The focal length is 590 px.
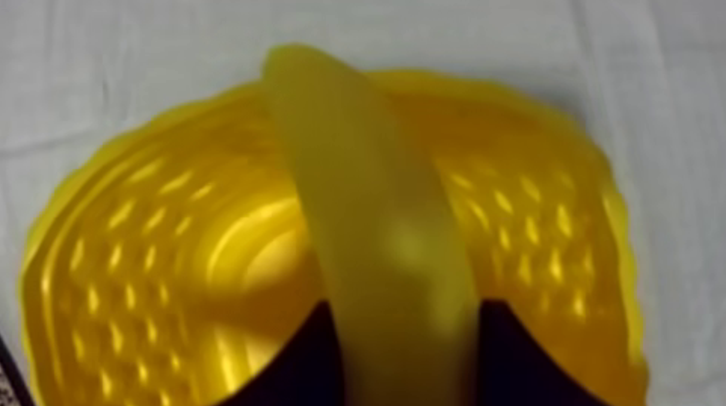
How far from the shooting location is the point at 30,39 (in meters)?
0.275

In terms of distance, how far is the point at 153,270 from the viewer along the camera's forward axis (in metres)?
0.218

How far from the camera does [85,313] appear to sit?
7.08 inches

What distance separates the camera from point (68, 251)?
0.555 feet

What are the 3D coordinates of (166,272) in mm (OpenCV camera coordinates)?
(-80, 28, 228)

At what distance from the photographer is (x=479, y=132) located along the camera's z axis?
0.602ft

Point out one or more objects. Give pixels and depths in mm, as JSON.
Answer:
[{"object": "banana", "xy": [378, 260], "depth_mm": 119}]

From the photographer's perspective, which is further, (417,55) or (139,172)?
(417,55)

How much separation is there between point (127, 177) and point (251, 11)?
133 millimetres

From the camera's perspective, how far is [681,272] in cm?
25.8

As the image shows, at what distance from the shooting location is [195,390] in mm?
237

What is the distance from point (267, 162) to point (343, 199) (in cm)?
10.4

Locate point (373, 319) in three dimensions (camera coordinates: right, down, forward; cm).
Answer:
(0.2, 2.4, 12.0)

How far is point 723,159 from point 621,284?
0.156 m

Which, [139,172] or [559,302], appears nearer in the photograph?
[139,172]

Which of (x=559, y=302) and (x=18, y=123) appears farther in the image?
(x=18, y=123)

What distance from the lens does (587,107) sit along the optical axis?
26.6 cm

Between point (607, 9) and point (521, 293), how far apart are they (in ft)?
0.516
